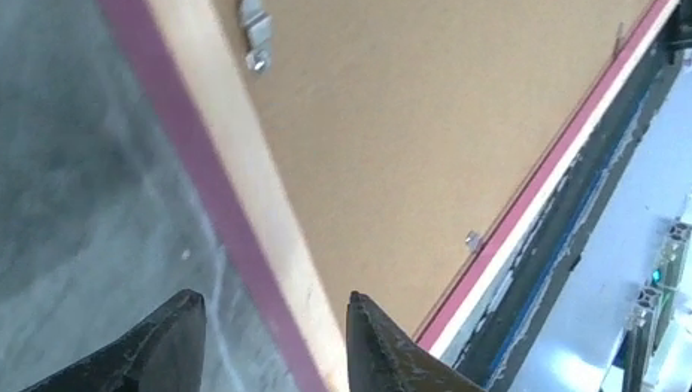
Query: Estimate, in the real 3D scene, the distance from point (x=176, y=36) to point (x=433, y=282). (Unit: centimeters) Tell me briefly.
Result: The segment joining point (x=176, y=36) and point (x=433, y=282) has a length of 20.3 cm.
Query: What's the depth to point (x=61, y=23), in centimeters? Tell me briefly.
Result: The camera sees point (x=61, y=23) at a depth of 13.5 cm.
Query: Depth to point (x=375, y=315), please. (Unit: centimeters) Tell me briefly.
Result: Relative to the camera, point (x=375, y=315) sits at a depth of 12.4 cm.
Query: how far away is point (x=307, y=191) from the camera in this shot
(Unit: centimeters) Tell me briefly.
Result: Relative to the camera, point (x=307, y=191) sits at a depth of 20.7 cm.
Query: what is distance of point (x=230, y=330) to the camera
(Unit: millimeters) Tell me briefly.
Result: Measured from the camera, point (x=230, y=330) is 212 mm away.
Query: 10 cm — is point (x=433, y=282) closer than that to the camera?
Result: No
